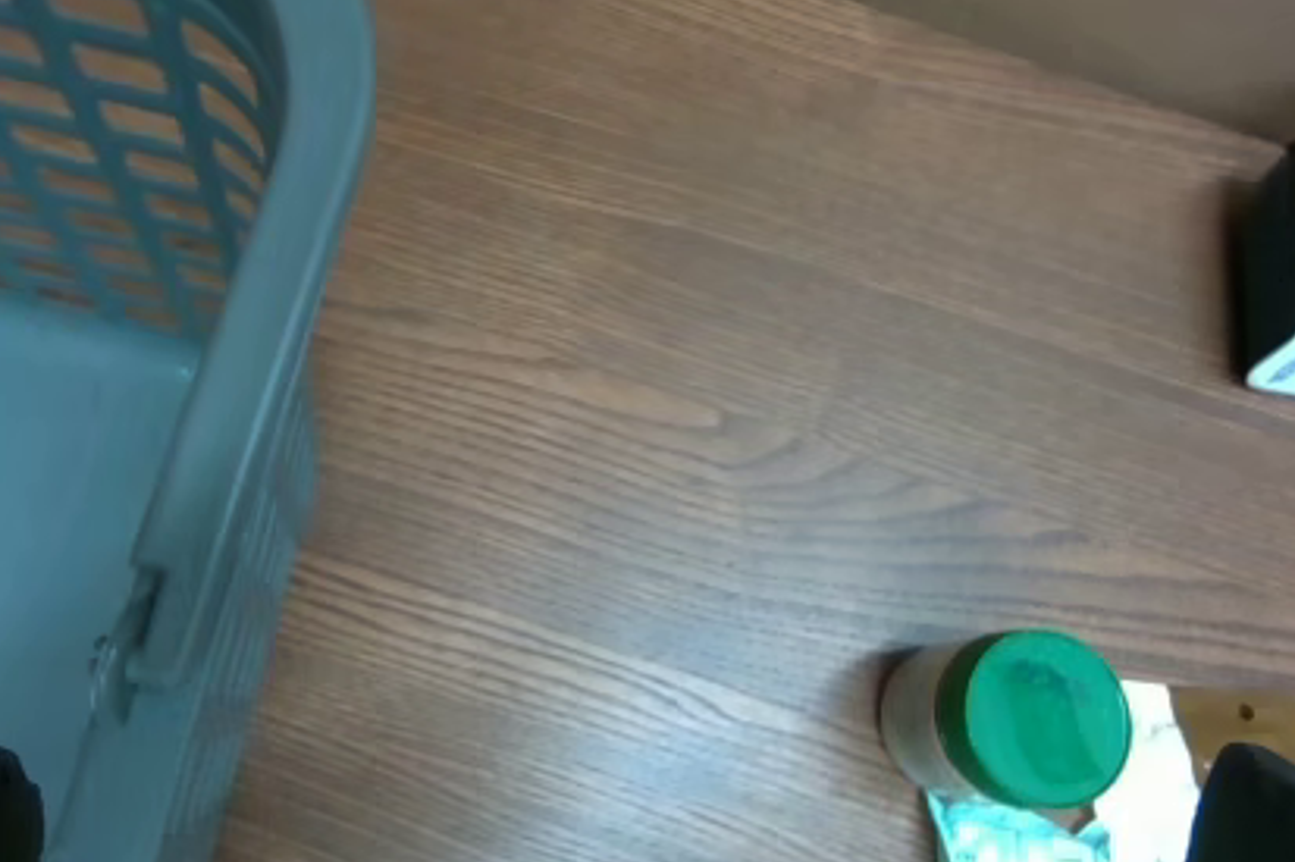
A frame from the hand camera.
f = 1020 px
> How long is the jar at (1004, 725), measured along its longest visible side?
Somewhere around 9.8 centimeters.
> Grasp planning: width of the jar at (1004, 725)?
I'd estimate 6.1 centimeters.
